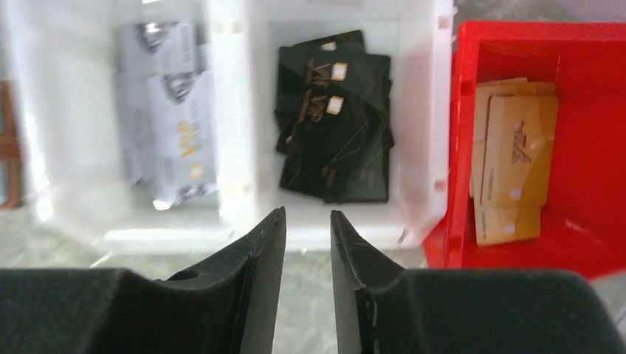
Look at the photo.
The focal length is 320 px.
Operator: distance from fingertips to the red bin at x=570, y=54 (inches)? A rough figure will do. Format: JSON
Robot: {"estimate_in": 8}
